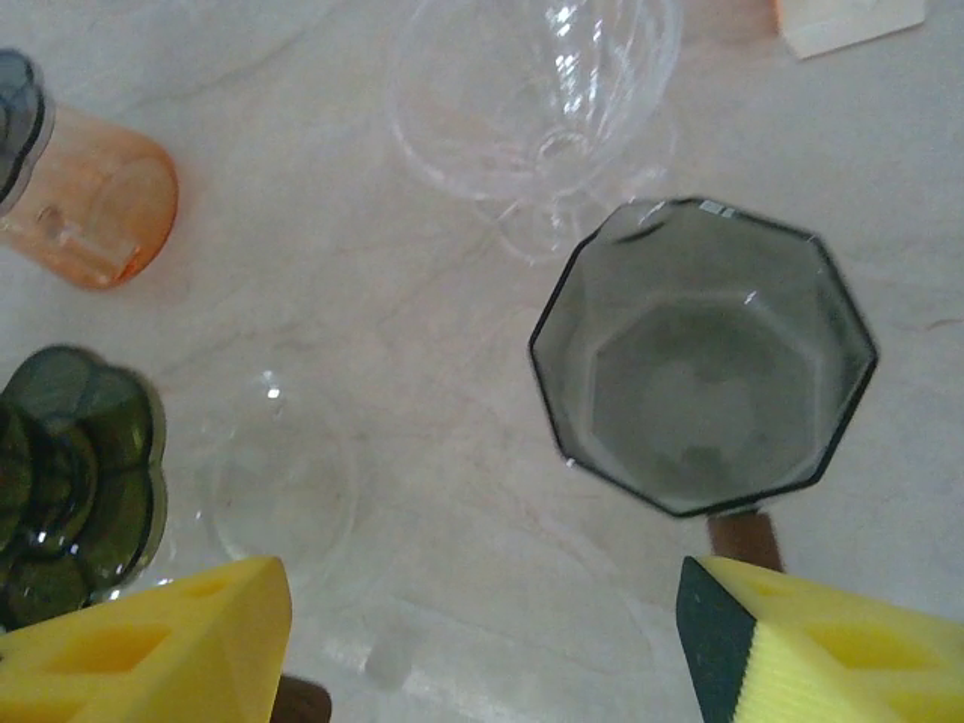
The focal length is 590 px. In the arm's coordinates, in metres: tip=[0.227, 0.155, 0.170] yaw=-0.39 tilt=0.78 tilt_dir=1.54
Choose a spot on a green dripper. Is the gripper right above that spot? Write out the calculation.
Green dripper: at (61, 482)
Going straight down, the gripper lands at: (615, 544)
Offset right in the image ≈ -0.157 m
Offset up in the image ≈ 0.023 m
Image right, in the arm's axes = (cos(yaw), sin(yaw)) = (cos(-0.39), sin(-0.39)) = (0.925, -0.380)
Image up, in the arm's axes = (-sin(yaw), cos(yaw)) = (0.380, 0.925)
Move = offset right × image right + offset up × image up = -0.157 × (0.925, -0.380) + 0.023 × (0.380, 0.925) = (-0.136, 0.081) m
Target = tip + move = (0.227, 0.155) + (-0.136, 0.081) = (0.091, 0.236) m
Distance to move = √((-0.136)² + 0.081²) = 0.158 m
Lined up (within 0.02 m)? 0.158 ≥ 0.02, so no
